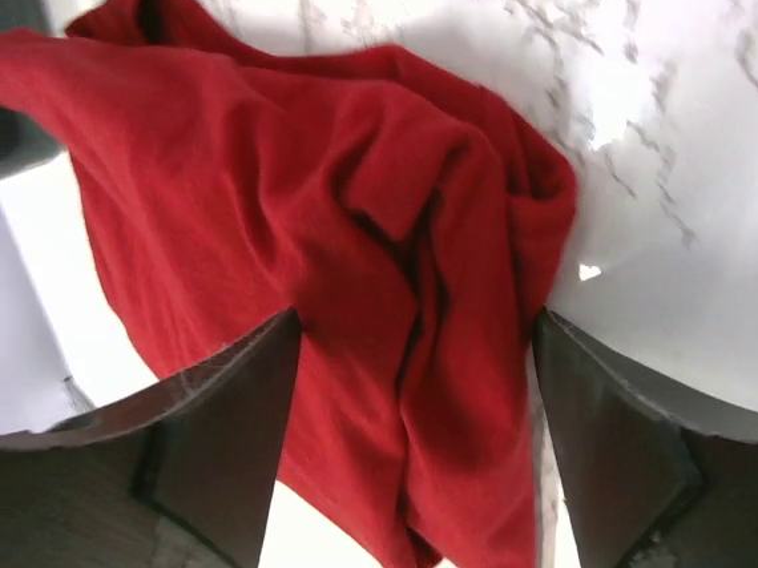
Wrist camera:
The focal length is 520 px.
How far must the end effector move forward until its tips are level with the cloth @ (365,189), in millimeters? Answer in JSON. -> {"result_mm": 9}
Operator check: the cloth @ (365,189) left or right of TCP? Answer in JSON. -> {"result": "left"}
